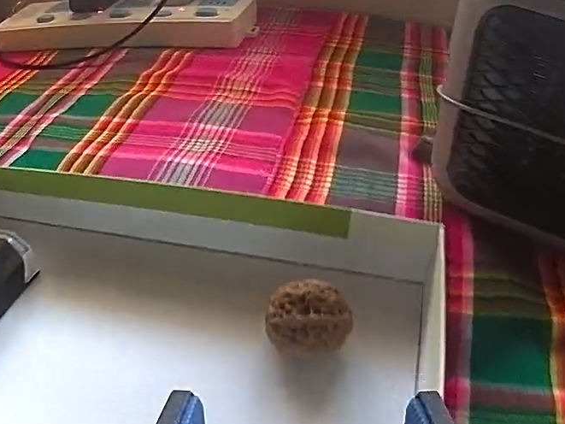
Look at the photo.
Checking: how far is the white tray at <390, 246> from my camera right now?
Roughly 21.5 cm
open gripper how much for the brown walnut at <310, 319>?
Roughly 3.1 cm
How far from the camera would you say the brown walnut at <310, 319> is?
Roughly 18.5 cm
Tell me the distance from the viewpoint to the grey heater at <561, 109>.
Roughly 19.6 cm
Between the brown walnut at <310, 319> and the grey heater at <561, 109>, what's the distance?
Roughly 13.7 cm
